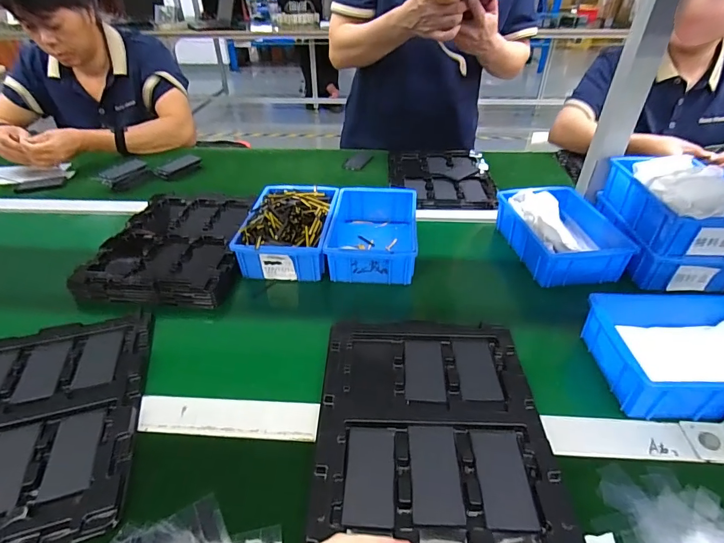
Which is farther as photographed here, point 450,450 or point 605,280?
point 605,280

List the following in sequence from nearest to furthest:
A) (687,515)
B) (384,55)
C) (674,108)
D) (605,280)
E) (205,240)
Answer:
(687,515)
(605,280)
(205,240)
(384,55)
(674,108)

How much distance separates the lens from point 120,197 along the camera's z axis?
0.885m

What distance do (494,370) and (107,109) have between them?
122.0 centimetres

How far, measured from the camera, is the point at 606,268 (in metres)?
0.588

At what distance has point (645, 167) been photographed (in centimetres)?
62.5

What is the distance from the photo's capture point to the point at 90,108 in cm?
112.0

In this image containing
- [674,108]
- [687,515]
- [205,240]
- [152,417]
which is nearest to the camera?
[687,515]

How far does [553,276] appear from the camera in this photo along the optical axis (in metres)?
0.576

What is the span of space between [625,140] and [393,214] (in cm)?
39.3

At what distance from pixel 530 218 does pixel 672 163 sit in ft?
0.745

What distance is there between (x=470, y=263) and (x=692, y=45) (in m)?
0.700

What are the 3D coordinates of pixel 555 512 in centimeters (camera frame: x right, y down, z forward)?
(16.3, 20.2, 34.1)

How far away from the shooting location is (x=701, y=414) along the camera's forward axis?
417 millimetres

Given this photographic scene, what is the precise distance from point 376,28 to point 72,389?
80.9 centimetres

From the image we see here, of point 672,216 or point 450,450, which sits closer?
point 450,450

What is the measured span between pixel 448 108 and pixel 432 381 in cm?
71.4

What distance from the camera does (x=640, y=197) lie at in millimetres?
597

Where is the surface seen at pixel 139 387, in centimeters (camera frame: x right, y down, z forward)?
(-24.9, 12.9, 45.4)

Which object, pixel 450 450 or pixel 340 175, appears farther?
pixel 340 175

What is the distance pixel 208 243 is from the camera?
678 mm

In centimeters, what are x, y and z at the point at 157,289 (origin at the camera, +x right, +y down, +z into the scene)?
(-28.4, 2.6, 56.3)

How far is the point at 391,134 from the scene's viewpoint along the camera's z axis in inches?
41.66
